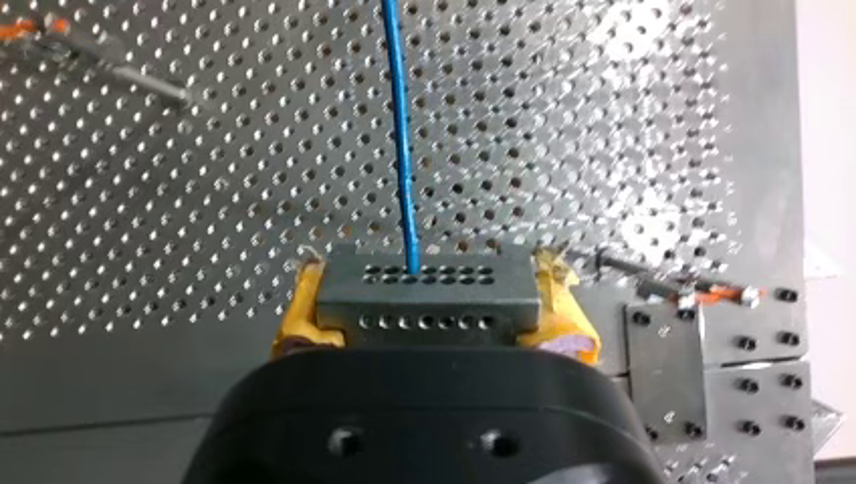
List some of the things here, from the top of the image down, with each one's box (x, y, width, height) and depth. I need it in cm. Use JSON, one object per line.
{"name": "gray metal plate", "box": [0, 0, 801, 432], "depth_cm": 42.4}
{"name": "gray metal plate", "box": [626, 302, 83, 142], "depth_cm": 41.9}

